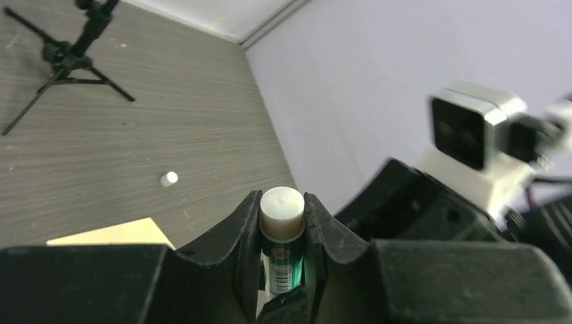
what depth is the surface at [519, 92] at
22.9 in.
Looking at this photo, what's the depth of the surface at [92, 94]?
17.5 in.
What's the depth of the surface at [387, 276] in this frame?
1.4 in.
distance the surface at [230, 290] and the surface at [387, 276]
1.7 in.
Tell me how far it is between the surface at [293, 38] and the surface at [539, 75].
22.4 in.
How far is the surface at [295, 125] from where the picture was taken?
32.8 in.
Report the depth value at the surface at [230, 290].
2.6 in.
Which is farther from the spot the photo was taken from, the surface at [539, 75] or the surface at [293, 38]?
The surface at [293, 38].
